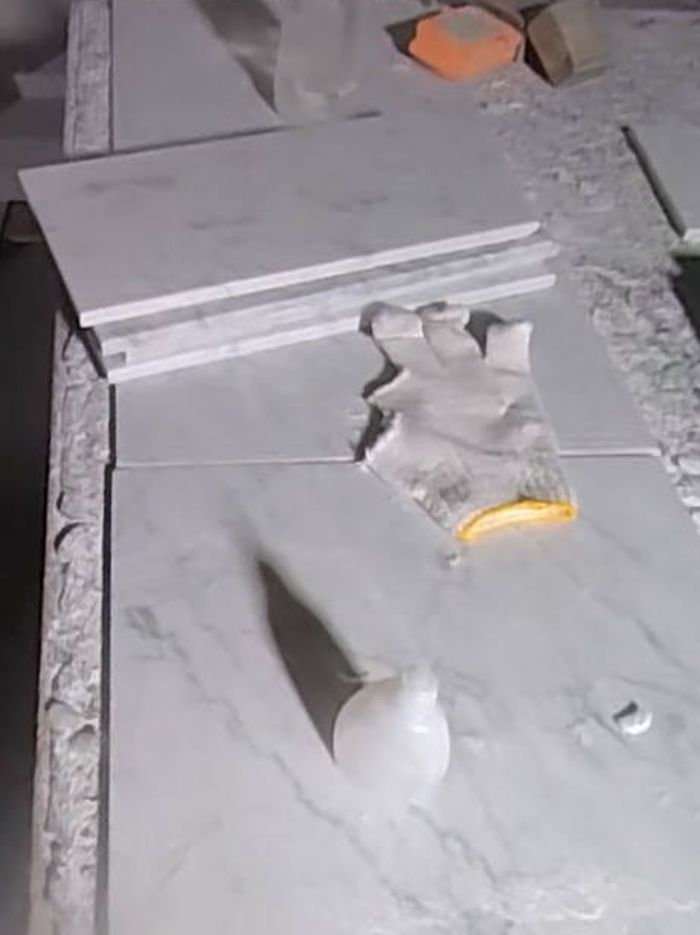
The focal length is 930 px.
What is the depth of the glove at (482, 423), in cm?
52.1
